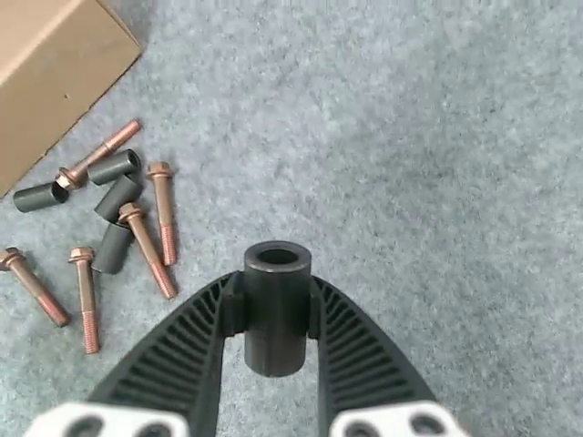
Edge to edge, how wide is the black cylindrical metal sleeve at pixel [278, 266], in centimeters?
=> 1.9
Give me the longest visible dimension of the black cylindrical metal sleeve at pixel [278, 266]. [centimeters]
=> 4.2
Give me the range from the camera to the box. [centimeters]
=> 28.7
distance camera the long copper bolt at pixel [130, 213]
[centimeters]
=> 29.2
